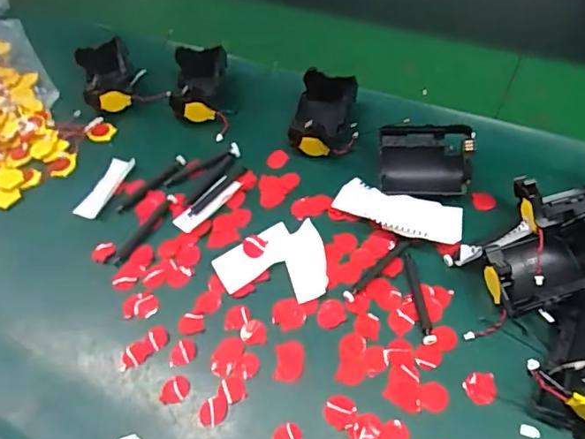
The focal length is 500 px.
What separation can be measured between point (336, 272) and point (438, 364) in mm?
91

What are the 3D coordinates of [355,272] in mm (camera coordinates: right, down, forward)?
(44, 36, 345)

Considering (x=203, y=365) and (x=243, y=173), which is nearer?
(x=203, y=365)

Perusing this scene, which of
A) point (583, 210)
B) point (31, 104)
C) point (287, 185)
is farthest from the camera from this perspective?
point (31, 104)

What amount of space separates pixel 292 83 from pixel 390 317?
22.9 centimetres

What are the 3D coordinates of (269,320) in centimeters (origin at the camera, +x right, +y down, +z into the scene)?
(-1.3, 6.5, 33.9)

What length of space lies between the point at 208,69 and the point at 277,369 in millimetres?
305

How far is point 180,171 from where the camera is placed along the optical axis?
43.2 centimetres

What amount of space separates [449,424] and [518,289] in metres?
0.094

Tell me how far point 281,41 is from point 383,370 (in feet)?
1.686

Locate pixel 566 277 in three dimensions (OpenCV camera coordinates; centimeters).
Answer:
(17.5, 3.8, 30.4)

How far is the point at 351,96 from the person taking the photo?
1.383 ft

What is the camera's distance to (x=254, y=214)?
0.394m

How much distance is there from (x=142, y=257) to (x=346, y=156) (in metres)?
0.171

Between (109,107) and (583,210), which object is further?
(109,107)

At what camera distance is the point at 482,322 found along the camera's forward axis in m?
0.307

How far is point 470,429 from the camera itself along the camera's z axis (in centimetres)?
27.6

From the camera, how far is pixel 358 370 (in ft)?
1.012

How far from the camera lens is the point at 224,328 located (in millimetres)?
342

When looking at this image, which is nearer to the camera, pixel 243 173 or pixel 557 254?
pixel 557 254

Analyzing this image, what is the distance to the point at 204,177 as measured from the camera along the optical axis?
0.429 meters

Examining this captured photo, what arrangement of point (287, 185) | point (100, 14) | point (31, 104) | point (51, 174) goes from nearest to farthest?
1. point (287, 185)
2. point (51, 174)
3. point (31, 104)
4. point (100, 14)

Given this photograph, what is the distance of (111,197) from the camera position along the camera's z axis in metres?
0.428
